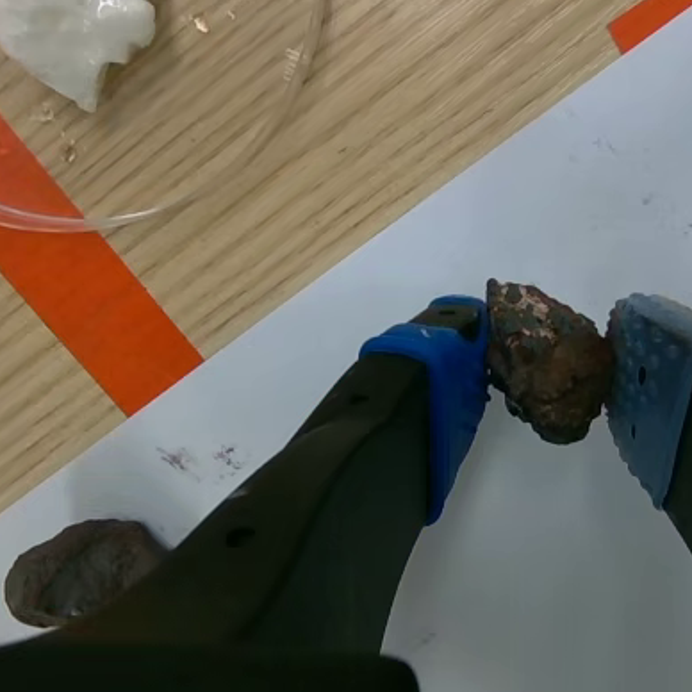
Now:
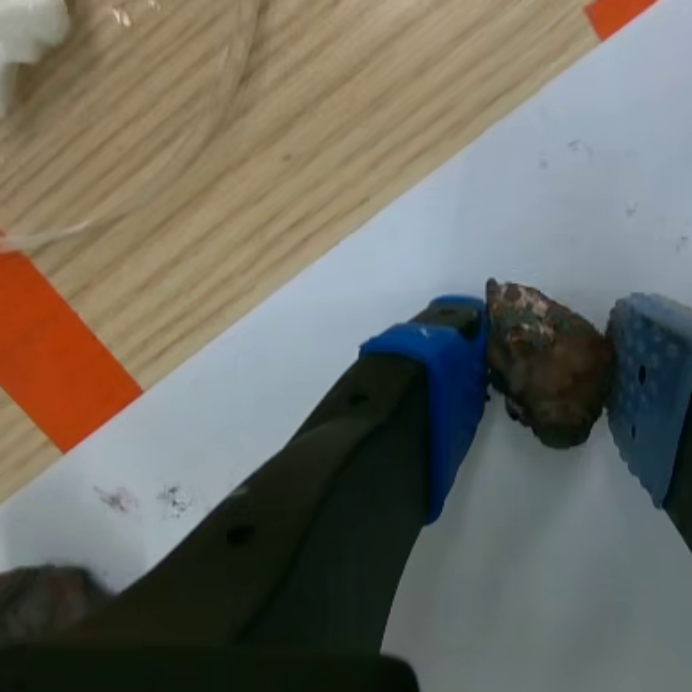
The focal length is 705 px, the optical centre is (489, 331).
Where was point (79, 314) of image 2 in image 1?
[148, 289]
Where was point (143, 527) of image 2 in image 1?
[200, 484]
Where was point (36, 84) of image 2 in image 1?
[120, 82]
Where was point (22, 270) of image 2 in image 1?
[98, 248]
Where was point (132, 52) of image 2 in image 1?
[208, 55]
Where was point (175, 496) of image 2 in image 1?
[231, 456]
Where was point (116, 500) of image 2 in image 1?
[177, 459]
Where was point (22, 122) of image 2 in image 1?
[106, 115]
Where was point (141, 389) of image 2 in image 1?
[202, 358]
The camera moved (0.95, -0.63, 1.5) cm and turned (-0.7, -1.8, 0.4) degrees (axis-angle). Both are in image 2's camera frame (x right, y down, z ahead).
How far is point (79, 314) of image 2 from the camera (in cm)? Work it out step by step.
In image 1: (148, 289)
Lens distortion: small
Without the rotation = (148, 289) rotated by (0.7, 1.8, -0.4) degrees = (174, 283)
Parallax in x = 174 − 79 = 95 px
Pixels from centre = 174 − 489 = -315 px
Depth = (focal length × move right − pixels from centre × move ahead) / parallax = (705 × 0.95 − (-315) × 1.5) / 95 = (669.75 − (-472.5)) / 95 = 1142.25 / 95 = 12.0 cm
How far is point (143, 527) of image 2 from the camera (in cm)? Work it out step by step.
In image 1: (200, 484)
Lens distortion: small
Without the rotation = (200, 484) rotated by (0.7, 1.8, -0.4) degrees = (227, 475)
Parallax in x = 227 − 143 = 84 px
Pixels from centre = 227 − 489 = -262 px
Depth = (focal length × move right − pixels from centre × move ahead) / parallax = (705 × 0.95 − (-262) × 1.5) / 84 = (669.75 − (-393)) / 84 = 1062.75 / 84 = 12.7 cm
